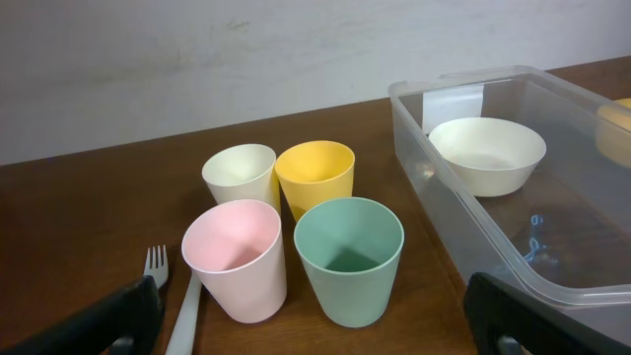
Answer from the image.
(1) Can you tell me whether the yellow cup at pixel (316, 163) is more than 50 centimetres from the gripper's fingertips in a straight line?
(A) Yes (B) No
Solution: (B)
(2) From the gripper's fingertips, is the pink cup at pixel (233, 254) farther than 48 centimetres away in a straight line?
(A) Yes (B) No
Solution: (B)
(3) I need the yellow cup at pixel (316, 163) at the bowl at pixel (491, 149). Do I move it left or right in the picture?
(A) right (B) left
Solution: (A)
